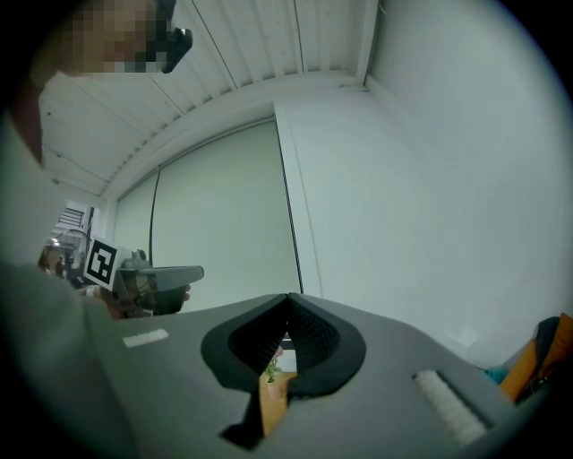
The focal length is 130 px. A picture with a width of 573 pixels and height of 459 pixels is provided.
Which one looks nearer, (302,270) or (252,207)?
(302,270)

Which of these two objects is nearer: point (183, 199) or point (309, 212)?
point (309, 212)

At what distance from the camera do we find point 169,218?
1157mm

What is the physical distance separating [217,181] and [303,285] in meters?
1.097

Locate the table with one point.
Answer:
(269,401)

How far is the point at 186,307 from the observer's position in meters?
0.974

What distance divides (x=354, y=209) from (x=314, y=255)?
0.335 m

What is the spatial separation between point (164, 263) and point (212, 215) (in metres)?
0.811

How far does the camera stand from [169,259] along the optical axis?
42.56 inches

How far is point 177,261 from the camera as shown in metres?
1.054

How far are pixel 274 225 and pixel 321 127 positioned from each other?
2.529 ft

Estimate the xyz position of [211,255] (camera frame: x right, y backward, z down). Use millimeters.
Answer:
(-614, -987, 222)

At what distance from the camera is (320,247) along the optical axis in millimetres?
695

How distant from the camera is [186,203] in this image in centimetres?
113.0

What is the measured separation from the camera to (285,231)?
0.903 meters

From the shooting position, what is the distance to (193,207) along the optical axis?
1.100 meters

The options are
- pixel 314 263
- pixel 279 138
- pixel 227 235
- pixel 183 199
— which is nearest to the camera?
pixel 314 263

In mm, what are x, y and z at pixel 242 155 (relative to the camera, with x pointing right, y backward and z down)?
(-414, -1090, -648)
